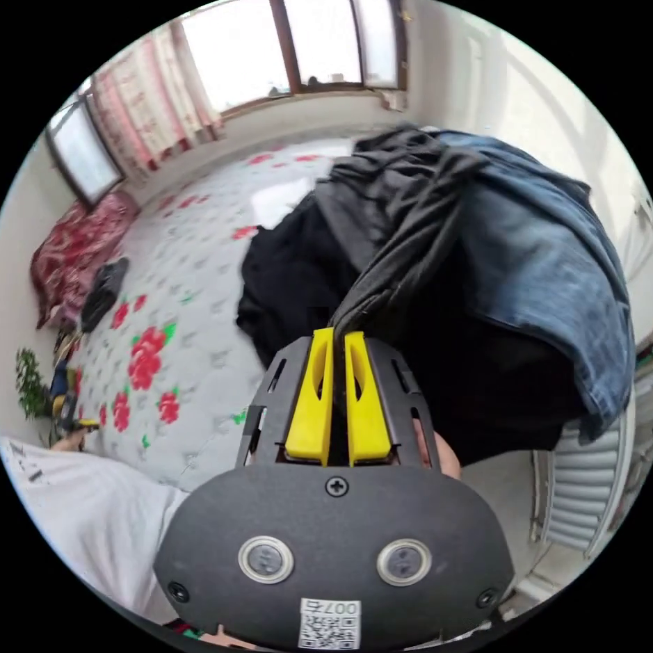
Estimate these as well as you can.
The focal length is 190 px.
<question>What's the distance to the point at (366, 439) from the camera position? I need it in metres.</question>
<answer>approx. 0.060 m</answer>
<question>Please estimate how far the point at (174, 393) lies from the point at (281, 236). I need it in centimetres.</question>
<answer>approx. 46.8 cm</answer>
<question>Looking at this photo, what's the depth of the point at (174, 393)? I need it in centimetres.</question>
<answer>approx. 39.1 cm</answer>
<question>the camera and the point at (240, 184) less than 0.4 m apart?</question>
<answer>nope</answer>
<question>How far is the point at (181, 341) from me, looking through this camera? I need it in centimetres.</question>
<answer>approx. 45.8 cm</answer>
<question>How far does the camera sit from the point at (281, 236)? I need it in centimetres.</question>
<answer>approx. 40.0 cm</answer>
